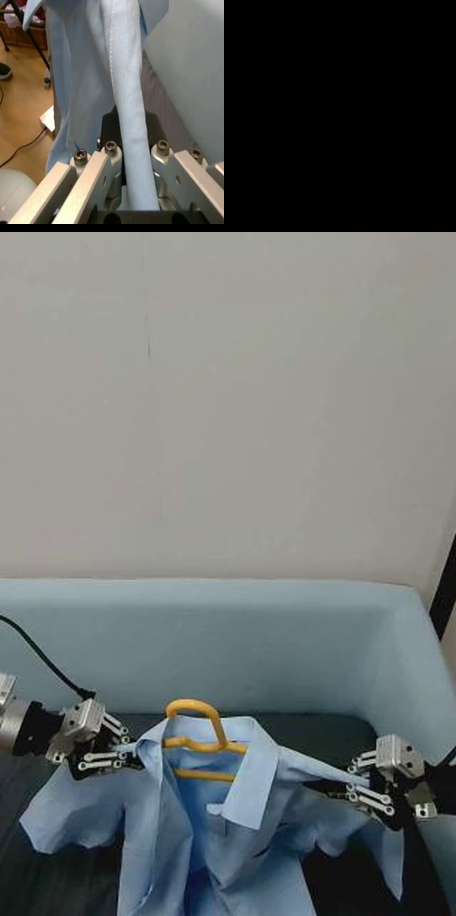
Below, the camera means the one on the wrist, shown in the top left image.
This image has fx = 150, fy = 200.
The distance from the camera to the surface at (36, 74) is 1360 millimeters.
The distance from the camera to the surface at (166, 104) is 781 millimeters.
The distance from the camera to the surface at (36, 27) is 1399 millimeters.
